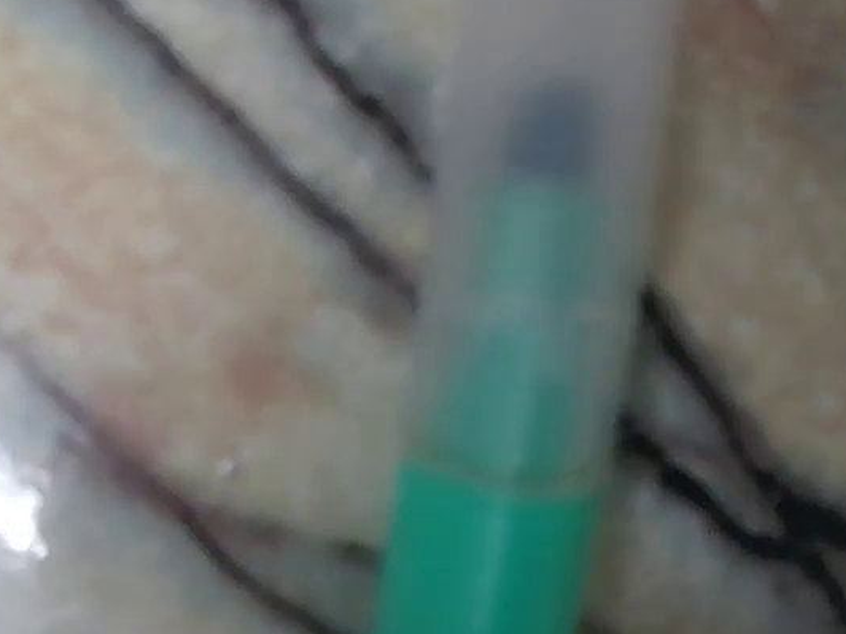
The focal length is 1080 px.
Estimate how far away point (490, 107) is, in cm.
7.4
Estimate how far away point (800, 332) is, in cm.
8.2
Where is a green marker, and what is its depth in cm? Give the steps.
Pixel: (552, 139)
Opposite edges: (389, 539), (587, 566)
Span in pixels = sqrt((587 - 389)**2 + (566 - 539)**2) = 200 px
Physical span ~ 1.4 cm
Distance from the camera = focal length * physical span / span in pixels = 1080 * 1.4 / 200 = 7.6 cm
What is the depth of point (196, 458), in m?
0.081
